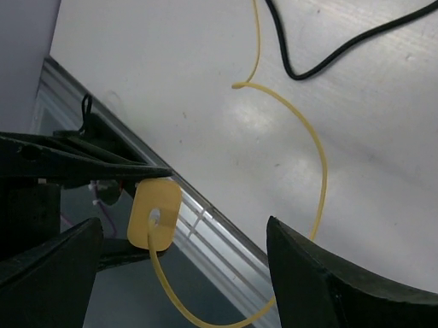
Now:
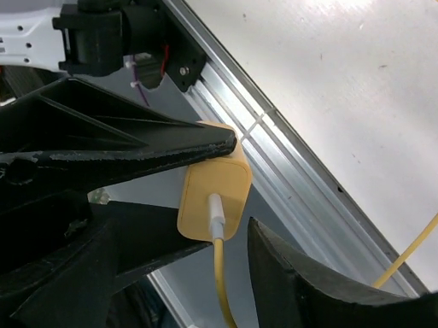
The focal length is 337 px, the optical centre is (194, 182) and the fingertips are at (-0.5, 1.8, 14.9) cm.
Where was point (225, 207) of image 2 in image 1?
[163, 217]
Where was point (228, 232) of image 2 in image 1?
[166, 241]
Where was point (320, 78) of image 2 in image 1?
[239, 178]
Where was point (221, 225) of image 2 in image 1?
[160, 234]
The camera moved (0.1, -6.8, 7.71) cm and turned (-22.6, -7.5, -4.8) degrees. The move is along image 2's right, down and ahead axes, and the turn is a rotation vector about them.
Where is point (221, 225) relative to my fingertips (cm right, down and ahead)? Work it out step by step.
Same point in image 1: (160, 234)
Lens distortion: small
Without the rotation = (160, 234) rotated by (22.6, 7.5, 4.8) degrees = (206, 98)
Parallax in y = 98 - 225 = -127 px
Pixels from centre = 98 - 182 = -84 px
Depth = (focal length * move down - pixels from centre * move ahead) / parallax = (337 * (-6.8) - (-84) * 7.71) / (-127) = (-2291.6 - (-647.64)) / (-127) = -1643.96 / (-127) = 12.9 cm
Right of the camera = (x - centre x) * depth / focal length = (221 - 194) * 12.9 / 337 = 1.0 cm
Down from the camera = (y - centre y) * depth / focal length = (225 - 182) * 12.9 / 337 = 1.6 cm
From the fingertips = (right, down, depth) - fingertips = (1.0, 1.6, 12.9) - (-0.5, 1.8, 14.9) = (1.5, -0.2, -2.0) cm
Is that point where the fingertips would close? maybe
